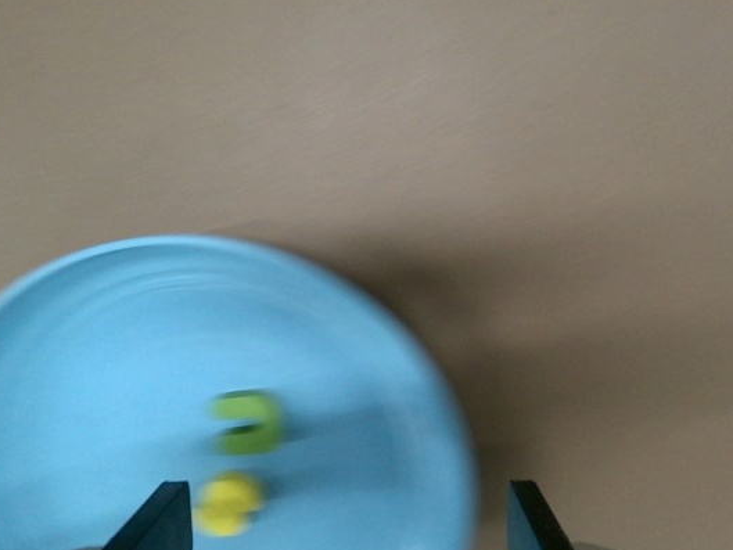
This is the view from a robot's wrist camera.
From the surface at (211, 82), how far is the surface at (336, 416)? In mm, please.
132mm or so.

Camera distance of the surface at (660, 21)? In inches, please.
7.5in or so.

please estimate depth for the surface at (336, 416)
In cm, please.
That's 20.5cm.

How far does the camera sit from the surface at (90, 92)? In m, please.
Its depth is about 0.201m.

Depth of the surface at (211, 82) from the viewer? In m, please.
Its depth is about 0.199m.

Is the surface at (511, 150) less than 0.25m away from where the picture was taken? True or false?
true

